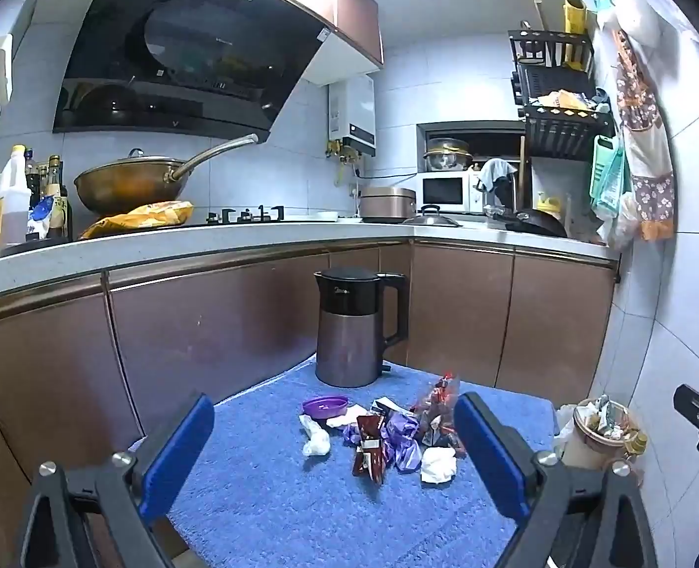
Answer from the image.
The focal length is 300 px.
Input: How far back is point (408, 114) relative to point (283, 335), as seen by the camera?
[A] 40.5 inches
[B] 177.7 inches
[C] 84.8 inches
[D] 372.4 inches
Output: [A] 40.5 inches
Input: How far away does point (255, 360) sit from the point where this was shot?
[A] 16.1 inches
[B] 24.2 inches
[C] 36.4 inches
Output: [B] 24.2 inches
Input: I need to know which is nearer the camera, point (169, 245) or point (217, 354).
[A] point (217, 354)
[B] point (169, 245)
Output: [B] point (169, 245)
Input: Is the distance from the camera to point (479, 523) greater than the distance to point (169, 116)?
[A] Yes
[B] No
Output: [B] No
